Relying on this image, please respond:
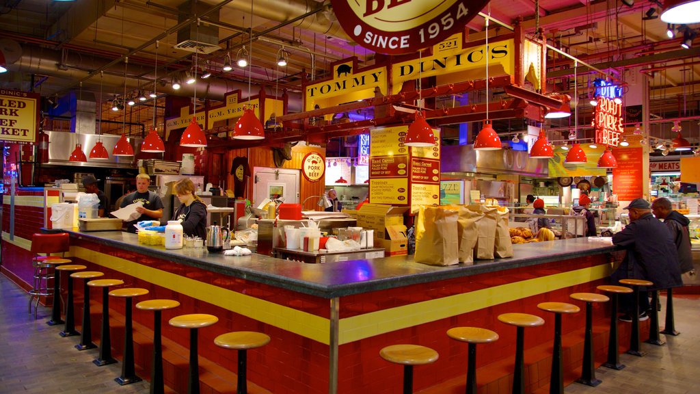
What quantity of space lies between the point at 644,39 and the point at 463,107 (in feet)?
20.0

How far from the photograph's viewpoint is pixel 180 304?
4551 millimetres

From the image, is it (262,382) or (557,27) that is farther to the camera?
(557,27)

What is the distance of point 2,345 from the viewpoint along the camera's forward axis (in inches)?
214

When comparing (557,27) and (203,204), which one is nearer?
(203,204)

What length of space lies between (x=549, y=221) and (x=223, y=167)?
7.91 m

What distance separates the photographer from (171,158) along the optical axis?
13.2 m

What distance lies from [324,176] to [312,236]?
9.09m

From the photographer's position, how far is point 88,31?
9617 mm

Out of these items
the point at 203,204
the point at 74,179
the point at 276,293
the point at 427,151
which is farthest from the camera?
the point at 74,179

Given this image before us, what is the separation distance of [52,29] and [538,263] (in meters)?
10.7

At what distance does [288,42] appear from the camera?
8.19 meters

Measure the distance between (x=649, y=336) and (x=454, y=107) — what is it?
3.75 m

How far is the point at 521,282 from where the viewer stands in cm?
450

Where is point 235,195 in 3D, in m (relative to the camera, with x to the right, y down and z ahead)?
(-2.91, -0.03, 12.35)

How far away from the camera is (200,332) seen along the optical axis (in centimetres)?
417

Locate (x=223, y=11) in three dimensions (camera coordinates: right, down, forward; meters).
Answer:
(-2.24, -3.27, 8.58)

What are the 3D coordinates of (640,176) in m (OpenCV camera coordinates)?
(7.28, -0.51, 12.18)

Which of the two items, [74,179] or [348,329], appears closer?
[348,329]

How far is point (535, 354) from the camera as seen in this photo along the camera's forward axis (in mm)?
4508

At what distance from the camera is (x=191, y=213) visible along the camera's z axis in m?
5.29

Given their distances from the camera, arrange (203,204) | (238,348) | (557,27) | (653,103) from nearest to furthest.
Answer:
(238,348) < (203,204) < (557,27) < (653,103)

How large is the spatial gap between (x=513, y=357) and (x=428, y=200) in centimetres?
270
